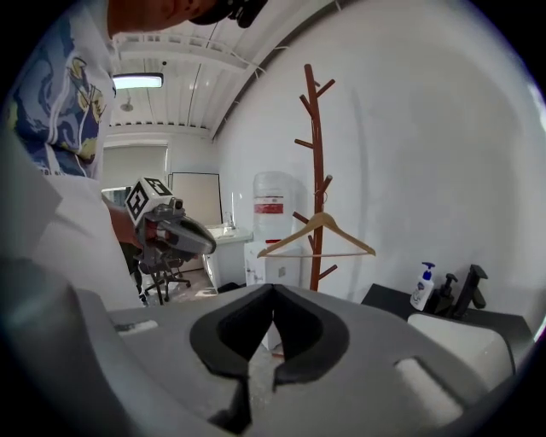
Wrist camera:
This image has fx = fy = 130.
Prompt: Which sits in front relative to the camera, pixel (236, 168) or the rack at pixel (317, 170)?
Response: the rack at pixel (317, 170)

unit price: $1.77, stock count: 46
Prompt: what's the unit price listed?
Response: $1.77

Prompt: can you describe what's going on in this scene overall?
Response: it's a fisheye view of a white-walled room, with a black gripper in the foreground and a wooden hanger on a reddish-brown coat stand. a person in a patterned top stands on the left near another handheld device with a black and white marker on it. there are some bottles on a dark surface to the right and a water jug in the back.

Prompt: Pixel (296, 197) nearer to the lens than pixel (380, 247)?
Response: no

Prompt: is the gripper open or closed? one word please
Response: open

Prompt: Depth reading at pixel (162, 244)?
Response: 19.5 cm

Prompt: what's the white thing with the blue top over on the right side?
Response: a pump bottle

